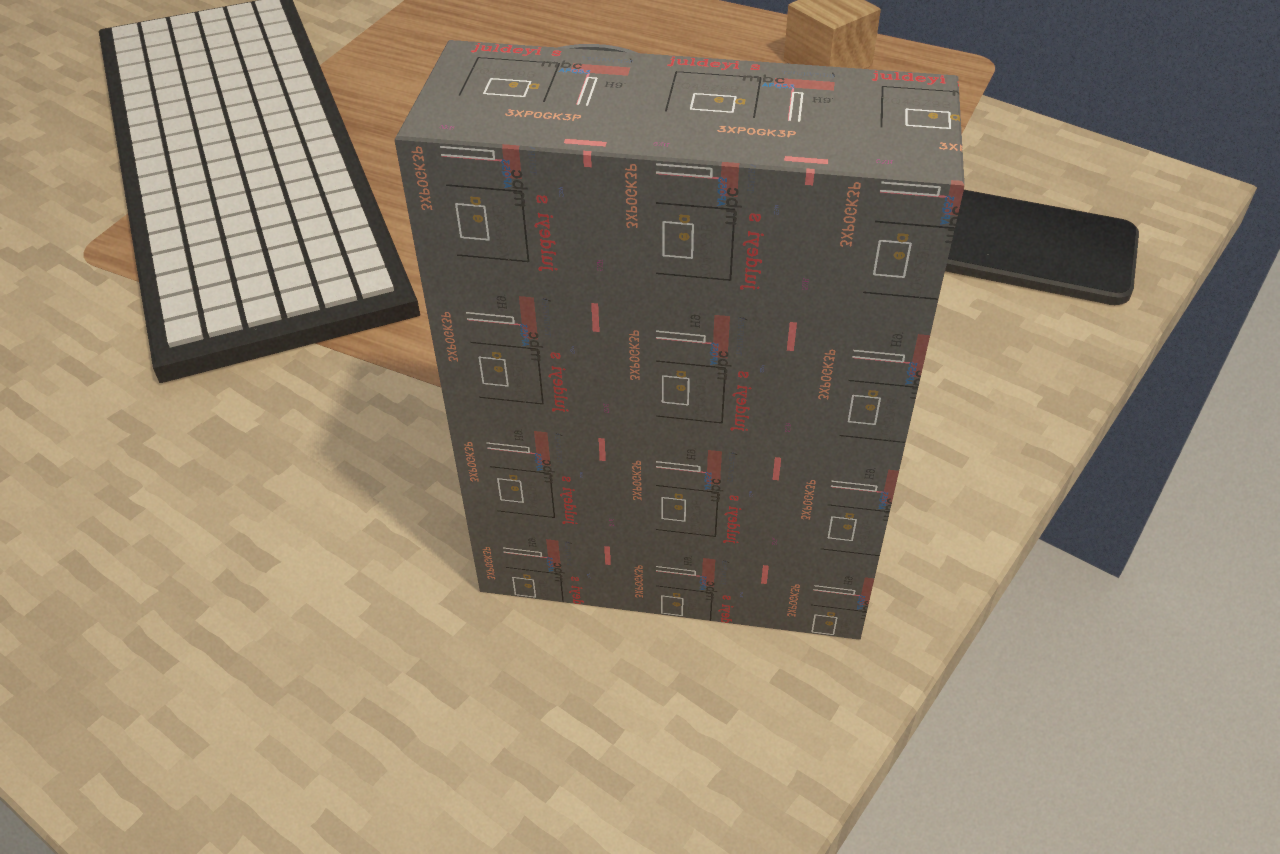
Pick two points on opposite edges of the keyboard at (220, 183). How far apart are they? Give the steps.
Actual size ≈ 12.9 cm
Edges: (127, 207), (354, 150)
Size in pixels = √((354 - 127)² + (207 - 150)²) = 234 px
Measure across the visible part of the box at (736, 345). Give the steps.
Actual size ≈ 15.5 cm
Edges: (429, 324), (924, 358)
Size in pixels = √((924 - 429)² + (358 - 324)²) = 496 px
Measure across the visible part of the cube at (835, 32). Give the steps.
Actual size ≈ 5.7 cm
Edges: (786, 29), (876, 35)
Size in pixels = √((876 - 786)² + (35 - 29)²) = 90 px
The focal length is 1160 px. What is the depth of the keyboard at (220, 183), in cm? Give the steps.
Distance from the camera = focal length × actual size / size in pixels = 1160 × 12.9 / 234 = 63.9 cm
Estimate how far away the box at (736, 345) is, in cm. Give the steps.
Distance from the camera = focal length × actual size / size in pixels = 1160 × 15.5 / 496 = 36.2 cm
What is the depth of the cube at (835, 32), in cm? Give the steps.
Distance from the camera = focal length × actual size / size in pixels = 1160 × 5.7 / 90 = 73.5 cm
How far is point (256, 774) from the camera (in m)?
0.424
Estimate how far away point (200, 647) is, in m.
0.462
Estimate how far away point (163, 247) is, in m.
0.612
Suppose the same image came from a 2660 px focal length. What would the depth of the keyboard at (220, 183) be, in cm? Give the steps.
Distance from the camera = focal length × actual size / size in pixels = 2660 × 12.9 / 234 = 146.6 cm
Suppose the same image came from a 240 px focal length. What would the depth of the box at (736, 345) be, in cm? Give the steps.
Distance from the camera = focal length × actual size / size in pixels = 240 × 15.5 / 496 = 7.5 cm
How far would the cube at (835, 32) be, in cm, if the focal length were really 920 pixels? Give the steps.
Distance from the camera = focal length × actual size / size in pixels = 920 × 5.7 / 90 = 58.3 cm
